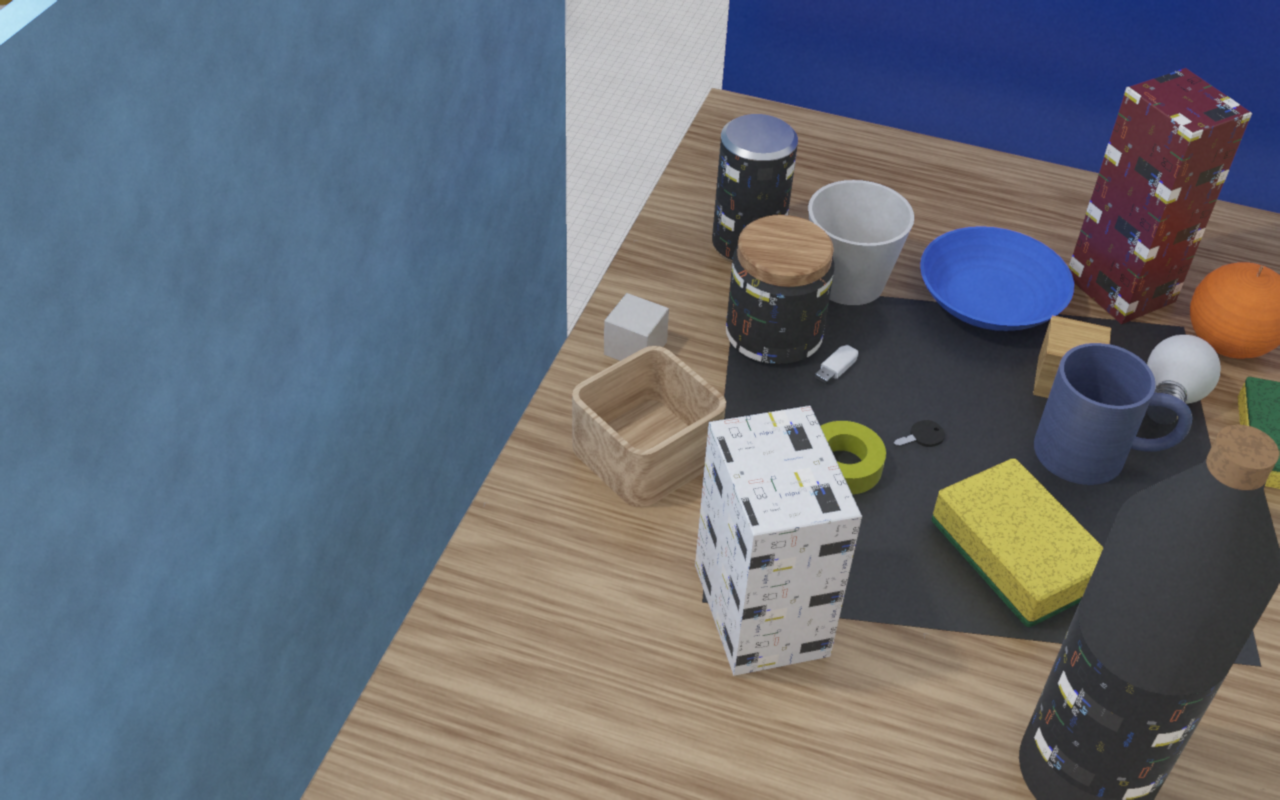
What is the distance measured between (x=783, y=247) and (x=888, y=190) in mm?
152

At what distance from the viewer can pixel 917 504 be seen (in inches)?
42.47

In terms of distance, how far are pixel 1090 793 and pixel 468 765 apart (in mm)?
390

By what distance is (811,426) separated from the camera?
92.1 cm

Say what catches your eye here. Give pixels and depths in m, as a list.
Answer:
- box (1155, 192): 1.143 m
- cup (861, 223): 1.256 m

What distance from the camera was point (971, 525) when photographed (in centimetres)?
102.2

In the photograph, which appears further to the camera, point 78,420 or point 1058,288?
point 1058,288

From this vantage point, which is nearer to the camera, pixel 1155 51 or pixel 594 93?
pixel 1155 51

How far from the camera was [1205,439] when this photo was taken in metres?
1.137

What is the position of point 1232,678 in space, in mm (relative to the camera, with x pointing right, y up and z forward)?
(410, -193, 977)

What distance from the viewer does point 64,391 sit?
82.6 centimetres

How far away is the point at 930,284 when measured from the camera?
4.041ft

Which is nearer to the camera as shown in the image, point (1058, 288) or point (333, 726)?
point (1058, 288)

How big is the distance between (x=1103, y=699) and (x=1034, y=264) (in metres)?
0.544

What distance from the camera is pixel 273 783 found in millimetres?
1278

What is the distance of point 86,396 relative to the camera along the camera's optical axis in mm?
849

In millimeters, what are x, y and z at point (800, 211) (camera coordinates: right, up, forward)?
(151, 177, 1330)

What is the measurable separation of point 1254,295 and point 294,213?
76.7 centimetres
